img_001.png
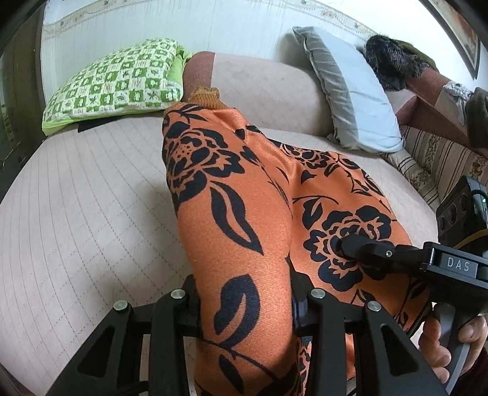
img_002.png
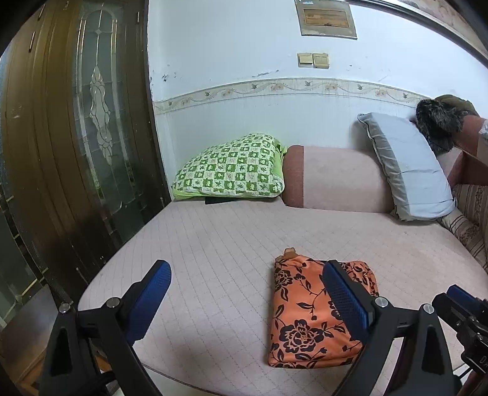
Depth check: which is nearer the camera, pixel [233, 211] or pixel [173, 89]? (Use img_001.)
It looks like pixel [233, 211] is nearer.
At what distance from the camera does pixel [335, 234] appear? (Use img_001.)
Looks like 16.3 cm.
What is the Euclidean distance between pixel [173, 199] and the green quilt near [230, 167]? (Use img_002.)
Estimated: 35.7 cm.
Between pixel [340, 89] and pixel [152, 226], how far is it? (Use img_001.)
approx 65.9 cm
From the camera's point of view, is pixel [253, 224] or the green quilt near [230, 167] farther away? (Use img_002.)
The more distant is the green quilt near [230, 167].
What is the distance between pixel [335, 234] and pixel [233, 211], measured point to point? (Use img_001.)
11.8 cm or so.
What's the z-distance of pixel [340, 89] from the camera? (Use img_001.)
It's about 51.0 cm away.
